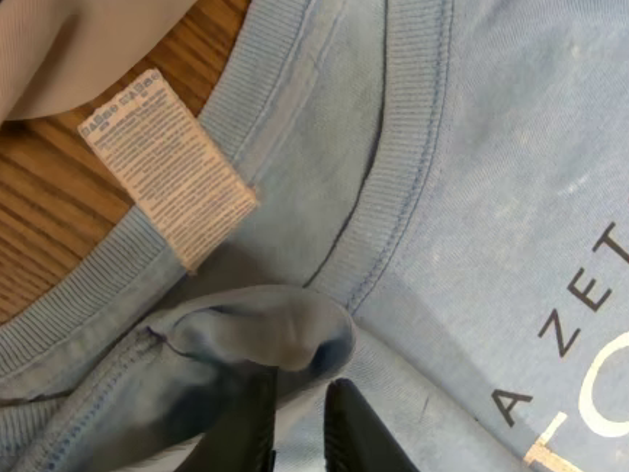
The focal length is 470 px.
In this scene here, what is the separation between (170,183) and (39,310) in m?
0.051

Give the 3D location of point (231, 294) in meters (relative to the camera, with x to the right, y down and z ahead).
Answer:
(-0.023, 0.016, 0.130)

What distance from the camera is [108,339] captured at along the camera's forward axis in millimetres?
134

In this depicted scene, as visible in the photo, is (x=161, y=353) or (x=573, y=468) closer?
(x=161, y=353)

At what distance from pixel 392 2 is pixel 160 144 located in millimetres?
75

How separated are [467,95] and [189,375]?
114 mm

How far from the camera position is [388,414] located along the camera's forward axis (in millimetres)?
147

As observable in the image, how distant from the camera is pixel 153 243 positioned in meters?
0.131

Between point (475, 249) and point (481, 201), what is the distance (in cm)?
1.5

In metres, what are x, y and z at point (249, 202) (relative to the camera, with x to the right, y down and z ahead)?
(-0.019, -0.009, 0.133)

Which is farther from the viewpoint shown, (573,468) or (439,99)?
(573,468)

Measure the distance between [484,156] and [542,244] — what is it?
1.37 inches

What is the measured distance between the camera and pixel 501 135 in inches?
5.58

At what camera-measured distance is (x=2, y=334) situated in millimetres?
129

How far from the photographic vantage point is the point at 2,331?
5.06 inches

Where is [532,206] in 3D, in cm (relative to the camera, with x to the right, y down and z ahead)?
(6.7, -0.9, 14.7)

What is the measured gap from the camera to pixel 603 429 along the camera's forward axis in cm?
16.6

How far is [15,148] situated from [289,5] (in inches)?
3.25

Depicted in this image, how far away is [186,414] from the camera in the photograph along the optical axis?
5.32 inches

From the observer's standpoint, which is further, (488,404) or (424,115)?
(488,404)

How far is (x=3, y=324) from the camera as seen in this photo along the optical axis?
0.129m
